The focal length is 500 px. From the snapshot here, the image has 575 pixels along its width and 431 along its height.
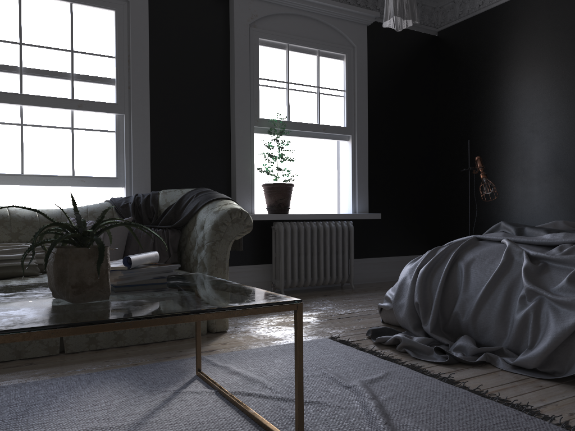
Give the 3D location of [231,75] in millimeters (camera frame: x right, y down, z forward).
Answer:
(-628, -1671, 5544)

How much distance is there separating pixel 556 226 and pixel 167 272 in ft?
10.6

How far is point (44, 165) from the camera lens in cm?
463

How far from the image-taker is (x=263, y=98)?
5690 mm

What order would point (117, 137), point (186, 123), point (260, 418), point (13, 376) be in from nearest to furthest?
1. point (260, 418)
2. point (13, 376)
3. point (117, 137)
4. point (186, 123)

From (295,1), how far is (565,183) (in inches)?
145

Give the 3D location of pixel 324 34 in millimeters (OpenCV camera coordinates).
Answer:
(456, -2336, 6086)

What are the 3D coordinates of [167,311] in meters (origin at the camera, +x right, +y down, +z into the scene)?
(-0.38, 0.27, 1.57)

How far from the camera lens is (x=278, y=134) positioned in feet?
18.2

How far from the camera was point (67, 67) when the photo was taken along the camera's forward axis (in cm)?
467

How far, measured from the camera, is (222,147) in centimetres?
553

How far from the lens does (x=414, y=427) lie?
2.00 meters

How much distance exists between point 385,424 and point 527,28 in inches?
221

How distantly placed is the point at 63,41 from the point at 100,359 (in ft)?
10.3

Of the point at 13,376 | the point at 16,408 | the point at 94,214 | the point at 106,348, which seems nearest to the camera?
the point at 16,408

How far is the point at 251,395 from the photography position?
238 centimetres

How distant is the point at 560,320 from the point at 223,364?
186 centimetres

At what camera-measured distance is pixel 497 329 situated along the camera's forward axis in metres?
2.99

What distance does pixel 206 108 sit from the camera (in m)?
5.44

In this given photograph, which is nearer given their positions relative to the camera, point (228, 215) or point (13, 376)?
point (13, 376)

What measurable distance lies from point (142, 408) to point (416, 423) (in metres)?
1.20

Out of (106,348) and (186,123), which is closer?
(106,348)
